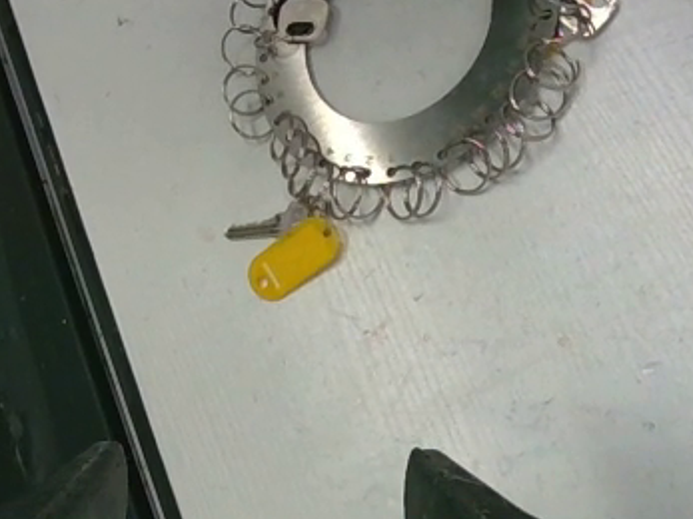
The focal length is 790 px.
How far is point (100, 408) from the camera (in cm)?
40.6
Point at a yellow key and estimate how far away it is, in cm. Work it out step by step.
Position in the image: (308, 250)
Edges: (253, 290), (337, 227)
Size in the image = √((337 − 253)² + (290 − 227)²) = 105 px
Real size ≈ 4.8 cm
Distance from the camera = focal length × real size / size in the image = 790 × 4.8 / 105 = 36.1 cm
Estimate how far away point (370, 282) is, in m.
0.339
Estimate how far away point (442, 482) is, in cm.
12.1
